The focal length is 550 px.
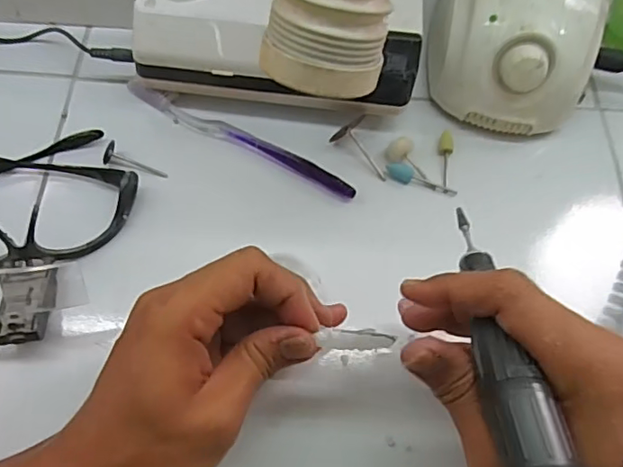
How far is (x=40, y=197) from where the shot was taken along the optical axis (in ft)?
1.186

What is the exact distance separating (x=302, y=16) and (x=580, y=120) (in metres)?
0.275

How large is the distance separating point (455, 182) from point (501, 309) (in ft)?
0.587

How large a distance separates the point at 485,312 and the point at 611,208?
215 millimetres

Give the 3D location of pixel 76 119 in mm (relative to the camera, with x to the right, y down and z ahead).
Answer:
(-175, -84, 396)

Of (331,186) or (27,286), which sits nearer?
(27,286)

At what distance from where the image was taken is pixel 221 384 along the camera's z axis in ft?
0.815

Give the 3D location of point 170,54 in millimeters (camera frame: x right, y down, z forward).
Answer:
(-97, -121, 372)

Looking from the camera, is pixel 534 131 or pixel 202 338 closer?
pixel 202 338

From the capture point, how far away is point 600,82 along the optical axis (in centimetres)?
45.9

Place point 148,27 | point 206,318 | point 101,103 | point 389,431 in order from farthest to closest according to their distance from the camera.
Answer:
point 101,103 > point 148,27 > point 389,431 > point 206,318

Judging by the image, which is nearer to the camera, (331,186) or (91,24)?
(331,186)

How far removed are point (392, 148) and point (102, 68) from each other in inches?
9.01

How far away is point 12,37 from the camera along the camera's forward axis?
0.425 m

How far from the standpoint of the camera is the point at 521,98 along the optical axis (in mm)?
391

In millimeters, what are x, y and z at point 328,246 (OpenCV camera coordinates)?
(10, 9, 376)

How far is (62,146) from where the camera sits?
0.378 meters

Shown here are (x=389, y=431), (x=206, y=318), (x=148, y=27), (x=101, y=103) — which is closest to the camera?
(x=206, y=318)

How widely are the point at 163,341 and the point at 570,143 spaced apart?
33.8 centimetres

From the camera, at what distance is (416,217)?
1.253ft

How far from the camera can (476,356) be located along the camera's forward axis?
0.243 metres

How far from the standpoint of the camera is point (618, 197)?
404 millimetres

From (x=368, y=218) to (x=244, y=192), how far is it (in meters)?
0.087
